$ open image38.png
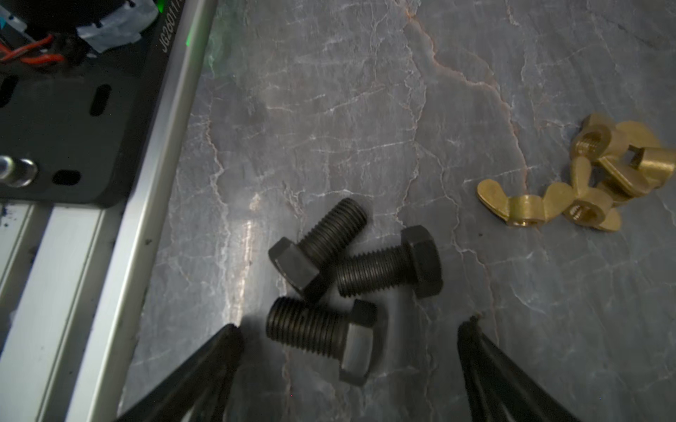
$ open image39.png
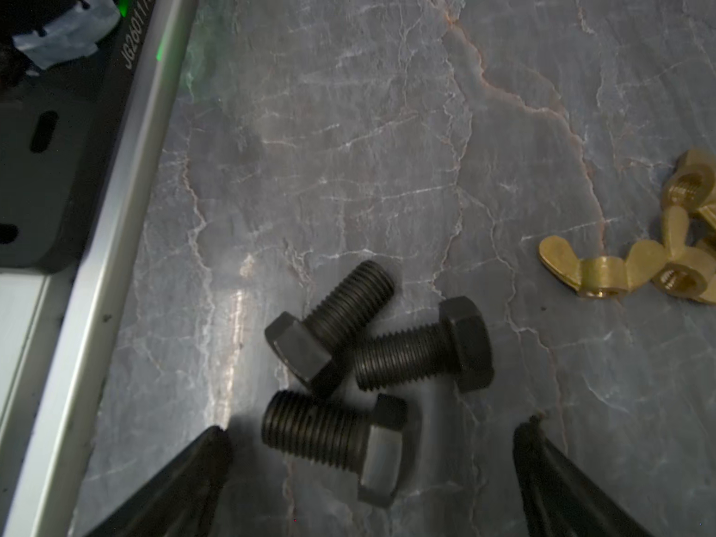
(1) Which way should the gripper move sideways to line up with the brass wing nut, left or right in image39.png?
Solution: Right.
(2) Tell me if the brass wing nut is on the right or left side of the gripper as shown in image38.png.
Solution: Right.
